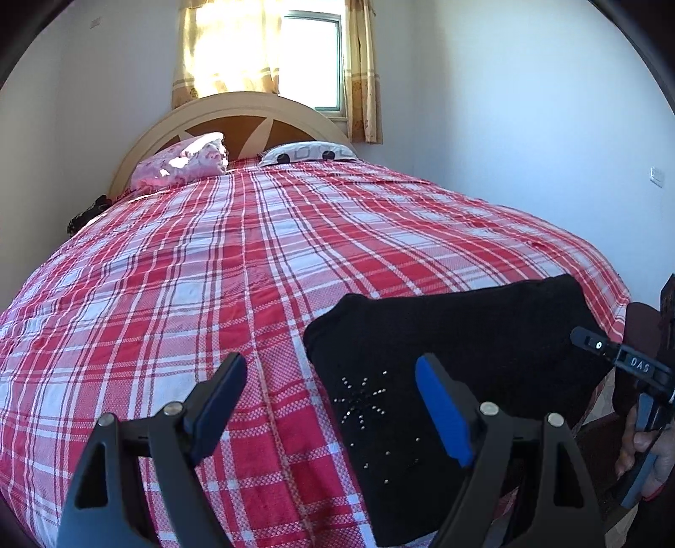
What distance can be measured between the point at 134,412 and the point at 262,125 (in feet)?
6.006

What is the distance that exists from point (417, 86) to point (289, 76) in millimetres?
1096

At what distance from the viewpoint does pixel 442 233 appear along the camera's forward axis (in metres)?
0.405

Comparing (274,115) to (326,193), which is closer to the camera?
(326,193)

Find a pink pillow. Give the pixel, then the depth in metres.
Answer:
(182, 165), 1.026 metres

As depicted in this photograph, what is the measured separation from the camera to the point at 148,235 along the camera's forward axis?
45.7cm

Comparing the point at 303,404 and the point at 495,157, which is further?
the point at 495,157

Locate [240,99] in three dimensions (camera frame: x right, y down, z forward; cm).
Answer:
(-59.8, -126.4, 131.7)

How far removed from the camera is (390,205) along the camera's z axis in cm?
61.5

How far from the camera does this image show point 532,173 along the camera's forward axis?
109.8 centimetres

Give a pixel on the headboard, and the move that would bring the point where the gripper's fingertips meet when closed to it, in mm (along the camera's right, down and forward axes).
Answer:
[236,112], offset (-625, -1217, 1230)

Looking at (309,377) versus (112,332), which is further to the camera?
(112,332)

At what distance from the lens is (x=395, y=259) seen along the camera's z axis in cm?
31.2

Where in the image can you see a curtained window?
[310,61]

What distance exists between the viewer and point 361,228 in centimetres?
45.5

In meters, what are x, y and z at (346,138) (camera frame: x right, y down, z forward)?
(0.122, -1.118, 1.704)

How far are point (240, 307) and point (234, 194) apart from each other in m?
0.626

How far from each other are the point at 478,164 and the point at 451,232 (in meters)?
1.586

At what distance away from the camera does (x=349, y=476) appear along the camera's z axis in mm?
132

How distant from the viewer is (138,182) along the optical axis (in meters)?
0.989

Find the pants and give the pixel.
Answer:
(456,363)

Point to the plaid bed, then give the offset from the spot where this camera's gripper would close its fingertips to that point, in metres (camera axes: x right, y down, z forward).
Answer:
(236, 270), offset (-0.129, -0.059, 0.212)
